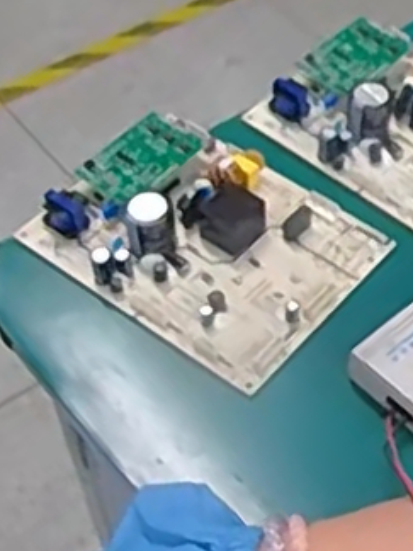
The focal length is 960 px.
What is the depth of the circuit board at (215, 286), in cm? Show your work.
Edge pixels: (35, 215), (272, 374)
Physical size ~ 17.4 cm
Size in the image = sqrt((272 - 35)**2 + (374 - 215)**2) = 285 px
Distance from the camera = focal length * physical size / size in the image = 960 * 17.4 / 285 = 58.6 cm
